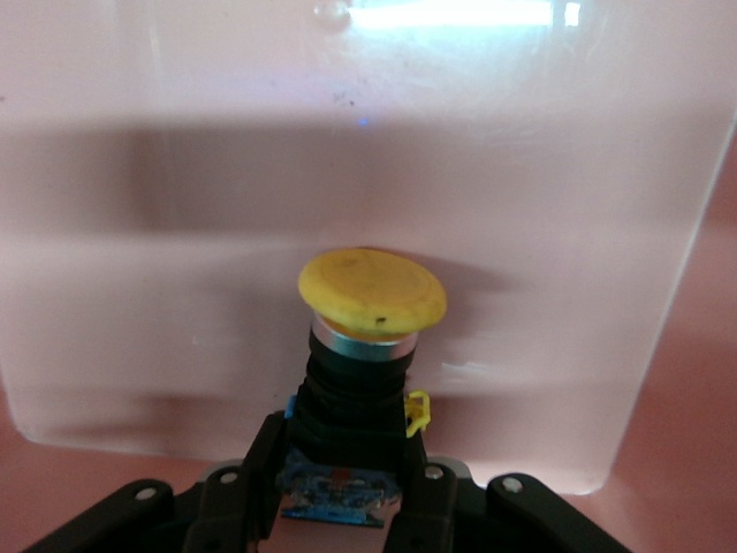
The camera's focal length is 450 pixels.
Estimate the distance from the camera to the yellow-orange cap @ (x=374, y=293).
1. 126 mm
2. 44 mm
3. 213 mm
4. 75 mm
1.

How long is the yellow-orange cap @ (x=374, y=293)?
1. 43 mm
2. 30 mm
1.

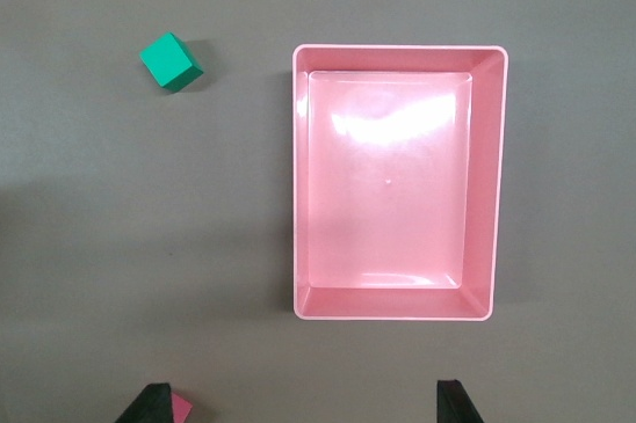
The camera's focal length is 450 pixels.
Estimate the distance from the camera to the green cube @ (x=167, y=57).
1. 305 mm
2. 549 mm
2.

